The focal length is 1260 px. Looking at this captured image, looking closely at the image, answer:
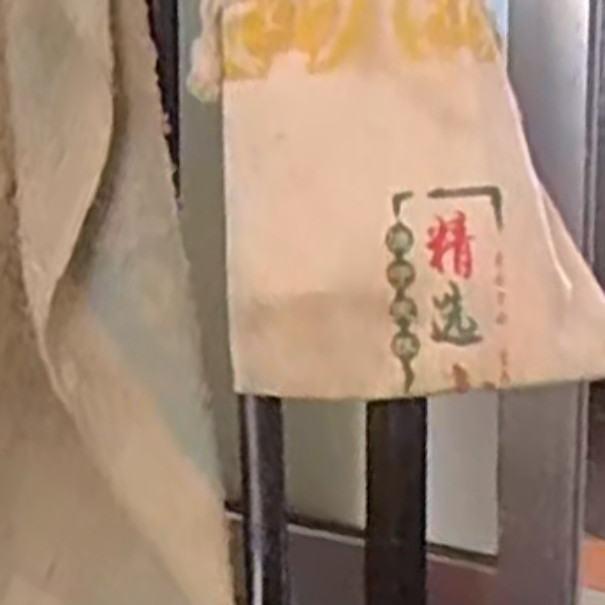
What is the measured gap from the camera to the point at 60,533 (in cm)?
54.4

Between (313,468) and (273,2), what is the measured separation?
16.49 inches

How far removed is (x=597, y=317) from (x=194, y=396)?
0.648ft

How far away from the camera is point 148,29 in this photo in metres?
0.547

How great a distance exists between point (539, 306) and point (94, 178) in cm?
20.7

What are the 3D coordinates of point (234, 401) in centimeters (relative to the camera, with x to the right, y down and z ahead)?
(-3.0, 4.4, 55.9)

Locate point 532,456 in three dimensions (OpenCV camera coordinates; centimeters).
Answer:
(15.4, 10.3, 84.1)

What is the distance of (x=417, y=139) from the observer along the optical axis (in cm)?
56.0

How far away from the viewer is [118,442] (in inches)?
21.45

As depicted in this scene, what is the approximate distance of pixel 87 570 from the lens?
0.546 metres

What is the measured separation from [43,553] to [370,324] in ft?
0.561

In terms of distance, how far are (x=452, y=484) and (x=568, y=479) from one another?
8.0 cm

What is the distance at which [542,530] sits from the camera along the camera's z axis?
2.816 ft

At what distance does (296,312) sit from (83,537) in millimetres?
133

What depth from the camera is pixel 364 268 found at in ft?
1.848

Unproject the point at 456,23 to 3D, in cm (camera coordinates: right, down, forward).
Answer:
(6.9, -12.5, 56.3)

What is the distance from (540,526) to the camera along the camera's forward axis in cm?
85.7

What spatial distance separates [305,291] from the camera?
1.849ft
